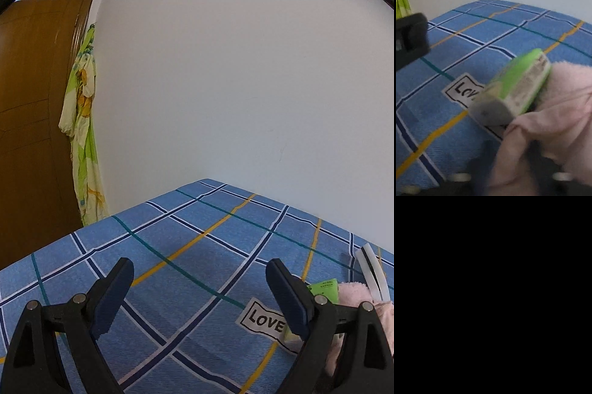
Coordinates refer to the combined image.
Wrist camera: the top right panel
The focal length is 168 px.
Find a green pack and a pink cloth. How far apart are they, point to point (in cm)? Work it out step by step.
Green pack: at (517, 86), depth ≈ 10.0 cm
Pink cloth: at (583, 119), depth ≈ 9.3 cm
Gap across the image ≈ 4.3 cm
Depth gap = 10.0 - 9.3 = 0.7 cm
Straight-line distance = √(gap across the image² + depth gap²) = √(4.3² + 0.7²) = 4.4 cm
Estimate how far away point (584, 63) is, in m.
0.19
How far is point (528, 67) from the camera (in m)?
0.11
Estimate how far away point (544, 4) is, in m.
0.31
